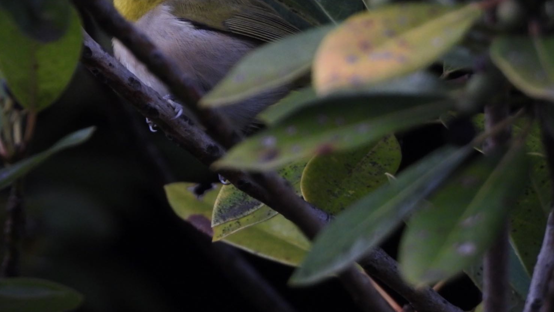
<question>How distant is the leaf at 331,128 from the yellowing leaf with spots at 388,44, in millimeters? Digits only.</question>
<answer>28</answer>
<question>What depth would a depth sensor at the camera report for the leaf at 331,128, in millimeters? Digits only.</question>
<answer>334</answer>
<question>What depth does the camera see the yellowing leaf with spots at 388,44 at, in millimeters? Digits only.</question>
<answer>317</answer>
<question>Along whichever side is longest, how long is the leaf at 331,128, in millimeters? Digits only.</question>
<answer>58</answer>
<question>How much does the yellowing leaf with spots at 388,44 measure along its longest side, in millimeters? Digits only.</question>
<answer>41</answer>
